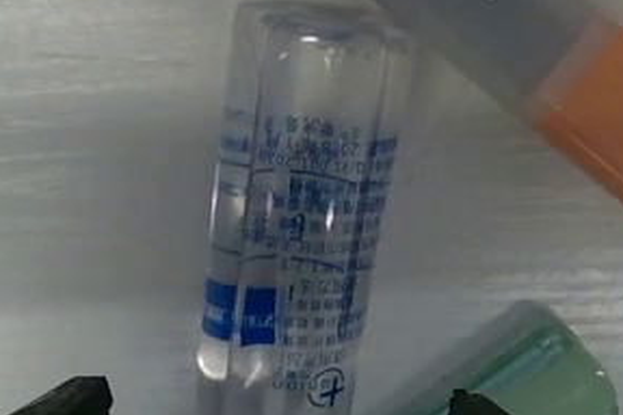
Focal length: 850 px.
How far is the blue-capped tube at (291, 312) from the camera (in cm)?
15.9
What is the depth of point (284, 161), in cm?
14.6
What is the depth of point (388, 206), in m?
0.17
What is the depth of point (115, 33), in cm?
15.8
